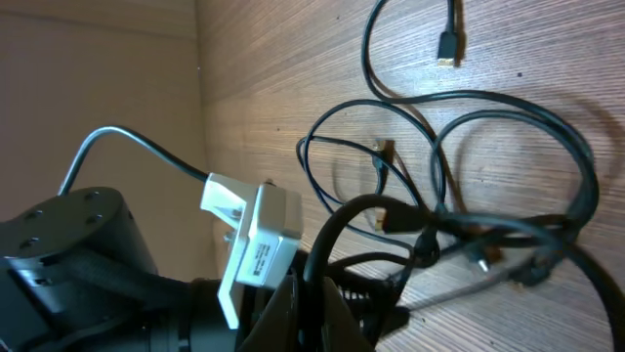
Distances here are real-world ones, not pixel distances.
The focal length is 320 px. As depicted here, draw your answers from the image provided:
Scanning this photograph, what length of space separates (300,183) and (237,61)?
299mm

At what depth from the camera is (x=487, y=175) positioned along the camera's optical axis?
0.254 m

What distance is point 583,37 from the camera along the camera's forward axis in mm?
196

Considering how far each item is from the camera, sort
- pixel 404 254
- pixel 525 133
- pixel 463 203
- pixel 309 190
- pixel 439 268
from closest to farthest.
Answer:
1. pixel 525 133
2. pixel 463 203
3. pixel 439 268
4. pixel 404 254
5. pixel 309 190

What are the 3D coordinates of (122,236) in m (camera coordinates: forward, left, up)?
(0.163, 0.097, -0.032)

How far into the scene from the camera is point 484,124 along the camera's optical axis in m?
0.251

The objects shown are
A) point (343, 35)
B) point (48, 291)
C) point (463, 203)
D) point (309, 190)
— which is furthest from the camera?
point (309, 190)

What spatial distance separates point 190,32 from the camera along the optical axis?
0.781 metres

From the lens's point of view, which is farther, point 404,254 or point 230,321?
point 404,254

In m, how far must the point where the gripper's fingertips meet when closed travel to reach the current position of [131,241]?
0.121

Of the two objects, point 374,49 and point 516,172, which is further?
point 374,49

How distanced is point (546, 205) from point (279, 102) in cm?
38.3

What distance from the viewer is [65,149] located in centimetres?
67.2

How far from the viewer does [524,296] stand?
0.241 meters

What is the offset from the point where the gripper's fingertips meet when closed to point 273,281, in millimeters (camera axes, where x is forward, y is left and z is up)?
(65, 18, -19)

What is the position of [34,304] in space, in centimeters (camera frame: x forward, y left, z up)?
(15.3, 13.4, -6.3)

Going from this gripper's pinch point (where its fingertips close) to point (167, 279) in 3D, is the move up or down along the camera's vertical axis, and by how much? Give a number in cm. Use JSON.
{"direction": "down", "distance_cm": 2.9}

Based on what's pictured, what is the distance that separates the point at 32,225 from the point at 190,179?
69.7 centimetres

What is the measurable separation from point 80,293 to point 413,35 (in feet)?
1.033

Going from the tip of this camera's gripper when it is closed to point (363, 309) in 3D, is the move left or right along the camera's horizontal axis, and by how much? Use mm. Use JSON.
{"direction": "right", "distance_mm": 33}

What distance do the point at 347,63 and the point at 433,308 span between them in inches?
11.07

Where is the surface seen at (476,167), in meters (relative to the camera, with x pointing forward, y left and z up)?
(0.261, -0.138, 0.006)

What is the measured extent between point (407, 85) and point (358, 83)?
68mm

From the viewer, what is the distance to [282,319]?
0.066 m

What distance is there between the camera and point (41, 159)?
653 millimetres

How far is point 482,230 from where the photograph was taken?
259mm
